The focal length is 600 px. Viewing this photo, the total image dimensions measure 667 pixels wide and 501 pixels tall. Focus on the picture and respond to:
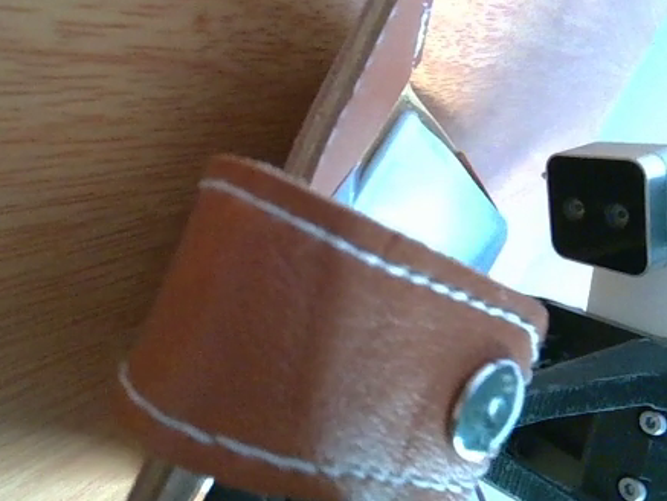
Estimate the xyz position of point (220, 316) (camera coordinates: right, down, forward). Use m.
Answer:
(-0.012, 0.007, 0.064)

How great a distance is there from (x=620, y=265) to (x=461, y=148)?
0.070 m

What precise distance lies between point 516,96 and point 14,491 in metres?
0.213

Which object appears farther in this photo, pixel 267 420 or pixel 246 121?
pixel 246 121

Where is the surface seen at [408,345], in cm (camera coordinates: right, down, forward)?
(0.8, 1.1, 6.9)

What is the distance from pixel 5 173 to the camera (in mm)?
58

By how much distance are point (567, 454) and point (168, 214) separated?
0.173 meters

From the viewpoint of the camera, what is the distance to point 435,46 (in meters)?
0.139

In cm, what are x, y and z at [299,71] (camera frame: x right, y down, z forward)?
(-0.5, -2.9, 9.6)

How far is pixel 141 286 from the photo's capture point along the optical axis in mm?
88

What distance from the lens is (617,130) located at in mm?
688

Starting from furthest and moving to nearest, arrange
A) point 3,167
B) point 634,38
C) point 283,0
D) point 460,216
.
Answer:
point 634,38, point 460,216, point 283,0, point 3,167

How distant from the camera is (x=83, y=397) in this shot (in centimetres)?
9.0

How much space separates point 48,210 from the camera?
6.5 cm

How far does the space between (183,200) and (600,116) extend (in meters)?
0.560

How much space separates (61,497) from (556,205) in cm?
19.6

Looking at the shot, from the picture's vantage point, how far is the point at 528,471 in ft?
0.611

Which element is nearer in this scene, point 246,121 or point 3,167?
point 3,167

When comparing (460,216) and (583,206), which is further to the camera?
(583,206)

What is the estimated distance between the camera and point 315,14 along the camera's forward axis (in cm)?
9.1

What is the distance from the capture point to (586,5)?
0.861 feet

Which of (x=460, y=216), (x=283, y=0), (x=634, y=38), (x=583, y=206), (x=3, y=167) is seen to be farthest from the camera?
(x=634, y=38)

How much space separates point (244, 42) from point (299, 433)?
51 millimetres
